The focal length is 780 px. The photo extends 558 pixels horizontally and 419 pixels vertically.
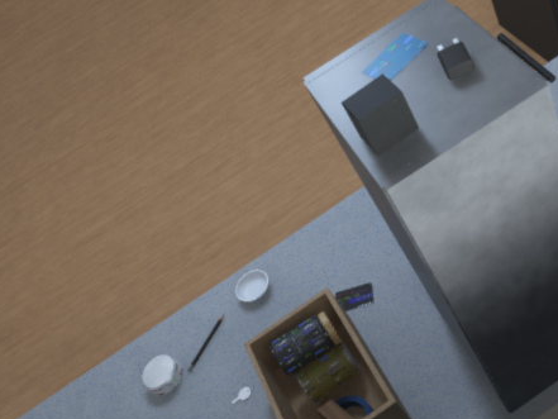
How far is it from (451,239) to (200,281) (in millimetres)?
2027

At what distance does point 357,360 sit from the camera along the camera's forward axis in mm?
1580

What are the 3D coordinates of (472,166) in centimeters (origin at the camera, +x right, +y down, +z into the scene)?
(23.8, -5.3, 94.3)

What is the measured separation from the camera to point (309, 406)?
156.7cm

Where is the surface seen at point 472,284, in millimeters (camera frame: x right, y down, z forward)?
(273, 106, 1090)

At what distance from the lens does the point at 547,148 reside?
971mm

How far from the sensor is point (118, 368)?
1864mm

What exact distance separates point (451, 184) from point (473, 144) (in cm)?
5.9

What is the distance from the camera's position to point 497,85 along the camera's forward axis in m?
0.940

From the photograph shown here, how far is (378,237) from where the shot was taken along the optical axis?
1748 mm

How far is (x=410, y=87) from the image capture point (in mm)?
1007

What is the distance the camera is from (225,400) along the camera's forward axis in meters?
1.672

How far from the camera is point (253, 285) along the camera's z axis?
1825 mm

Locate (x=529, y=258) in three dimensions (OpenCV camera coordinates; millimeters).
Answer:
(360, 72, 1102)
